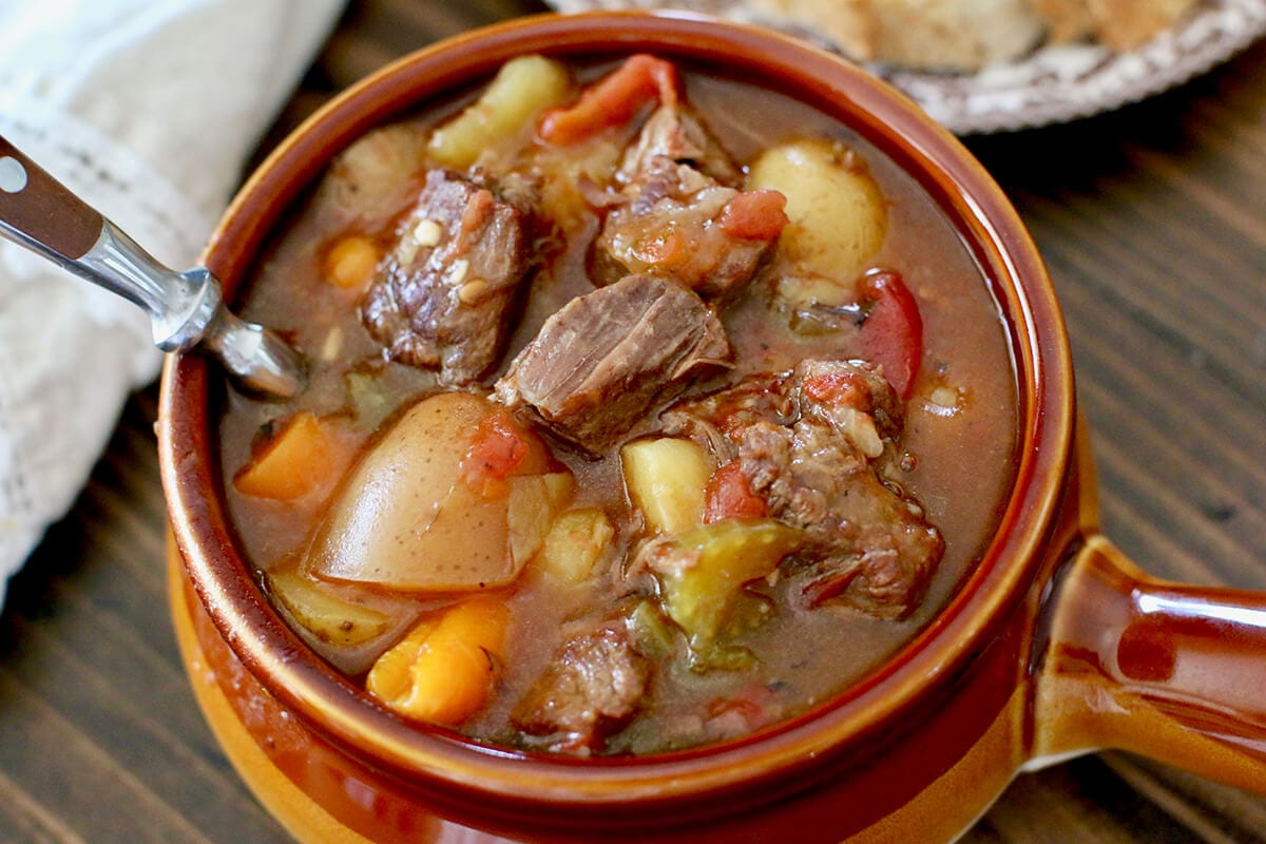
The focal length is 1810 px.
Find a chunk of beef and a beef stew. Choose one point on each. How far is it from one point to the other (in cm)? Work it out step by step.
Chunk of beef: pixel (827, 477), depth ≈ 24.4 cm
Beef stew: pixel (619, 410), depth ≈ 25.8 cm
Offset in the image plane ≈ 3.0 cm
Depth offset = 25.8 − 24.4 = 1.4 cm
Straight-line distance = √(offset in the image plane² + depth offset²) = √(3.0² + 1.4²) = 3.3 cm
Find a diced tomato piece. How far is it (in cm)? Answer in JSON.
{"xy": [612, 100], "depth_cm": 28.5}
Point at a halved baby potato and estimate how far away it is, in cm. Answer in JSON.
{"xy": [433, 503], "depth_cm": 24.8}
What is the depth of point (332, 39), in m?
0.368
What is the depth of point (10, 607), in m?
0.308
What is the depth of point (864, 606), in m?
0.244
